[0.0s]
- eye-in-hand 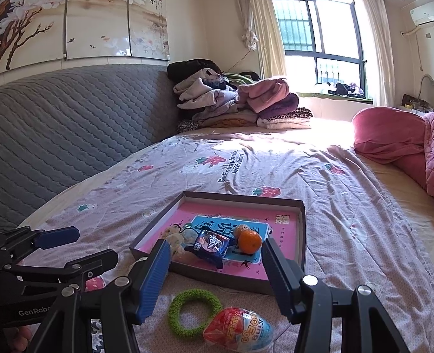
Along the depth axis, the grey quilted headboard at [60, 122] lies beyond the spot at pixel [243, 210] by 0.19 m.
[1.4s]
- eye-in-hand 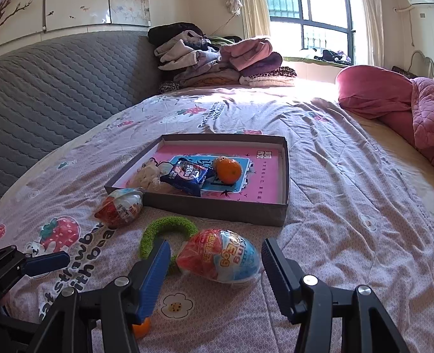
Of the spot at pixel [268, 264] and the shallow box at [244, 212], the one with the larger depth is the shallow box at [244, 212].
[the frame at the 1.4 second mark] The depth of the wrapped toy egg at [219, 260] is 0.16 m.
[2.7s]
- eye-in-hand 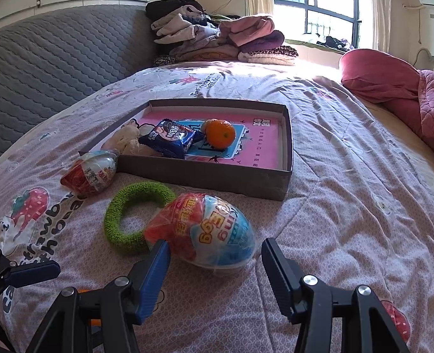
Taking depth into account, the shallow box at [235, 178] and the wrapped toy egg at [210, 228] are 0.09 m apart.
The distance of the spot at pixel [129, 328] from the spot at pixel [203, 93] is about 0.53 m.
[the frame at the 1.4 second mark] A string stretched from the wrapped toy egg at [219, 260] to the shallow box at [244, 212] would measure 0.10 m.
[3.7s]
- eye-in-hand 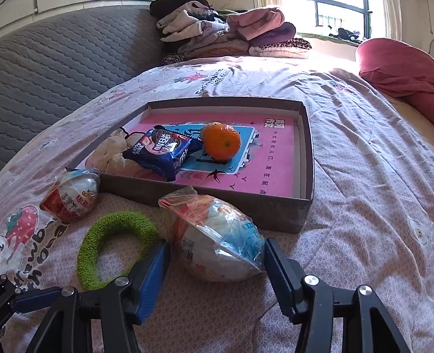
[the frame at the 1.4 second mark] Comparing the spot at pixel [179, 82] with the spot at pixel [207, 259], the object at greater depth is the spot at pixel [179, 82].
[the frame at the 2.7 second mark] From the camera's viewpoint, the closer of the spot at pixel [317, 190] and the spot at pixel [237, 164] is the spot at pixel [317, 190].
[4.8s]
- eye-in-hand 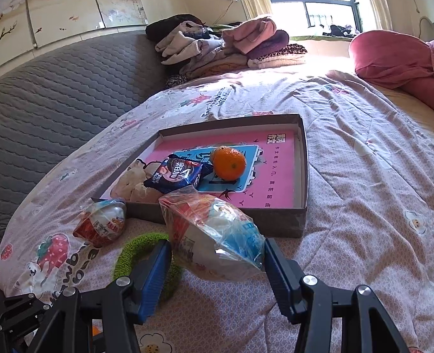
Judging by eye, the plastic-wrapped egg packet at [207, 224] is 0.10 m from the camera.
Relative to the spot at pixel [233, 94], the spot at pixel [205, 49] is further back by 0.53 m.
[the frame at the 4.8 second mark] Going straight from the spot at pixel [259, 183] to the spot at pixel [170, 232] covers 0.14 m.
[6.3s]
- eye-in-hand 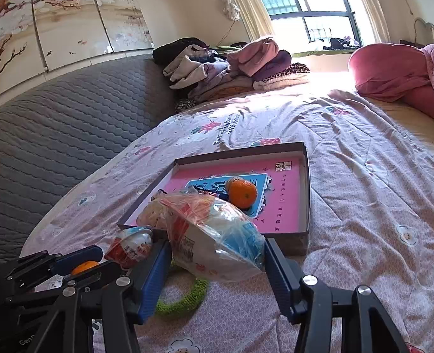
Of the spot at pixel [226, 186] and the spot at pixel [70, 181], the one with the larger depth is the spot at pixel [70, 181].
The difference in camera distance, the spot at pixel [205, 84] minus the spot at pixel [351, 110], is 0.81 m.
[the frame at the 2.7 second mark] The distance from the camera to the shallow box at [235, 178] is 0.20 m.
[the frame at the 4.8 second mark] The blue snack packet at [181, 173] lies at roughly 0.24 m from the camera.
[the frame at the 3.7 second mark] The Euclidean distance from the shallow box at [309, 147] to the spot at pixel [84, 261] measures 0.23 m.
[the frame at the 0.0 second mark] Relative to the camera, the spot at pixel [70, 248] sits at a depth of 0.34 m.
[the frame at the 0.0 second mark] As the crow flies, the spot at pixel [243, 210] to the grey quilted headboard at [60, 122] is 0.84 m.
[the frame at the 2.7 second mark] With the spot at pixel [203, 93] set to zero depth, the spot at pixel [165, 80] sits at 0.14 m.
